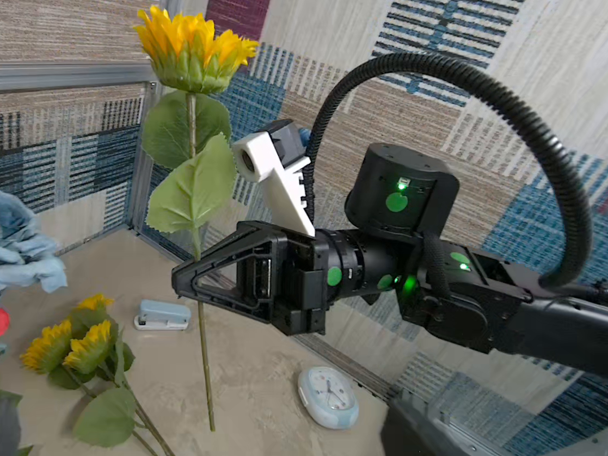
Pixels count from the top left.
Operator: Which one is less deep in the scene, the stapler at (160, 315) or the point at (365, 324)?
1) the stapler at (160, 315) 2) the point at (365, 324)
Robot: 1
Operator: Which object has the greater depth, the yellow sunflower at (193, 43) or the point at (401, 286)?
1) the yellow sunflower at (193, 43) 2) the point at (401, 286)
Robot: 2
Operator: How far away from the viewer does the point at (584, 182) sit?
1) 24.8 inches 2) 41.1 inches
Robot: 1
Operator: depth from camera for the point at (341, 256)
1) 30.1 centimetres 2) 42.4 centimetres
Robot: 1
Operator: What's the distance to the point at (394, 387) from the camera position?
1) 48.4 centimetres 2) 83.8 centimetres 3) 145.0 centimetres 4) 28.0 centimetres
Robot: 2
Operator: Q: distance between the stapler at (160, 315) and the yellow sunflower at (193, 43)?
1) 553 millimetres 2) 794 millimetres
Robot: 1
